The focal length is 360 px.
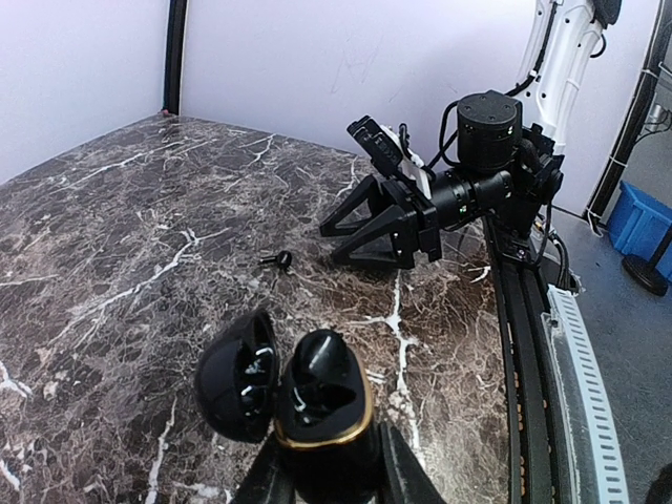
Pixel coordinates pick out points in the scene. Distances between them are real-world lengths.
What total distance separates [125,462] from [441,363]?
0.825ft

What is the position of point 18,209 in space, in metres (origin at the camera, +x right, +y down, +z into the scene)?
(-0.404, -0.058, 0.347)

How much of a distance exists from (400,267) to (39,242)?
39.3cm

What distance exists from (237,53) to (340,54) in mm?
234

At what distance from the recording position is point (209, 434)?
0.669 feet

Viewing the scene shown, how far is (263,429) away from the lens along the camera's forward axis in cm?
7.1

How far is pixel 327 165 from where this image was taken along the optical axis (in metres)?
0.60

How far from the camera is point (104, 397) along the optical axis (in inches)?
7.99

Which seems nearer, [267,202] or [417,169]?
[417,169]

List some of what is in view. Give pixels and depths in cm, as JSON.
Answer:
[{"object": "charging case", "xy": [320, 399], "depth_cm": 7.5}]

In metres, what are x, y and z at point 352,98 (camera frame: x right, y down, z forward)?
(0.050, -0.315, 0.685)

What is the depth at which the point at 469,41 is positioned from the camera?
559 millimetres

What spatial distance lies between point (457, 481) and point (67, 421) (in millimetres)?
265

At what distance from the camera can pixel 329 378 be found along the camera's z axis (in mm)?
79

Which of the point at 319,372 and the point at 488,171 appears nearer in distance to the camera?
the point at 319,372

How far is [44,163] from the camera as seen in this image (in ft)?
1.51

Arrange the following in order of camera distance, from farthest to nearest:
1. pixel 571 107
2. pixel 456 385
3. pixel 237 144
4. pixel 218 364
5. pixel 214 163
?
1. pixel 237 144
2. pixel 214 163
3. pixel 571 107
4. pixel 456 385
5. pixel 218 364

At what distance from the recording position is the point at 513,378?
28.1 centimetres
